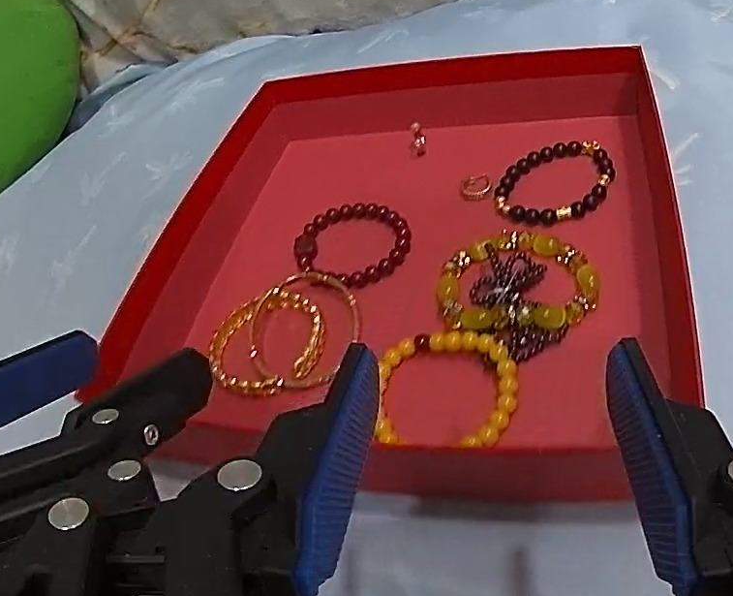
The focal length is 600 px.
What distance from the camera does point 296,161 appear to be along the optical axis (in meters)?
0.389

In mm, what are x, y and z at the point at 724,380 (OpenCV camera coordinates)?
(138, 37, 205)

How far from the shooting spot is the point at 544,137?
33.2cm

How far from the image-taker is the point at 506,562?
0.190 m

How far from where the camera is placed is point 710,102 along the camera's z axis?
29.6cm

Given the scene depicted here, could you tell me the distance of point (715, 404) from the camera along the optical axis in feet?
0.656

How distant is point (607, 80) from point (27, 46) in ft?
1.883

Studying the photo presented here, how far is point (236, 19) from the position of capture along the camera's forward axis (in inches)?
21.50

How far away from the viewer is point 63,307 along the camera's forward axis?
0.360 meters

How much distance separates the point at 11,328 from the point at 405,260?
0.919 ft

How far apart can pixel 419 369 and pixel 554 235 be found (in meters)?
0.095

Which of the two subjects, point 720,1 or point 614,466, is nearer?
point 614,466

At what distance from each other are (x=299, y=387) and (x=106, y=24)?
0.538 m

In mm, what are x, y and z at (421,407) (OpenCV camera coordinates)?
(21, 45, 243)

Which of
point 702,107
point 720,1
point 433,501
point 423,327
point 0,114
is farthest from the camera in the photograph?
point 0,114

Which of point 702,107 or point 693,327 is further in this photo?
point 702,107

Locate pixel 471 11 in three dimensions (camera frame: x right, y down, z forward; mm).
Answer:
(75, -220, 421)

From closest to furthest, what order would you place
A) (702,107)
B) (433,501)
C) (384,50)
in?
(433,501)
(702,107)
(384,50)

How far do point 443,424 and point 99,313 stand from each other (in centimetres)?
22.4

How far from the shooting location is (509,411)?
0.738 ft

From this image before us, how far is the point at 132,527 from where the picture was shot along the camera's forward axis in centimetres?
8.4

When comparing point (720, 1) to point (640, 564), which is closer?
point (640, 564)

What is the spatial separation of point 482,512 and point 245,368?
0.437ft
